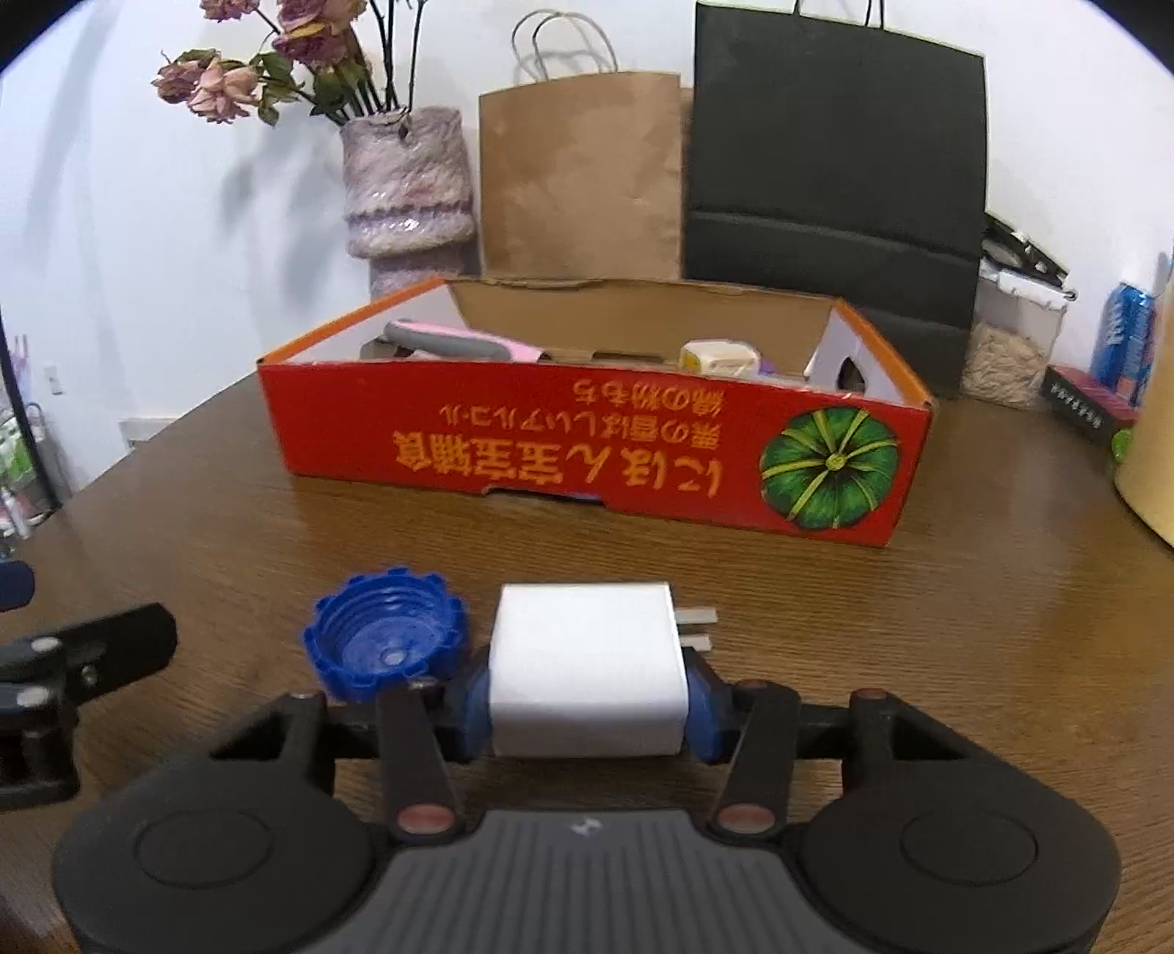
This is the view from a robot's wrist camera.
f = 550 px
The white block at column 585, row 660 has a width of 2 inches.
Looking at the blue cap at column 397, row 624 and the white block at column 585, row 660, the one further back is the blue cap.
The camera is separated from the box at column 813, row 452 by 8 inches.
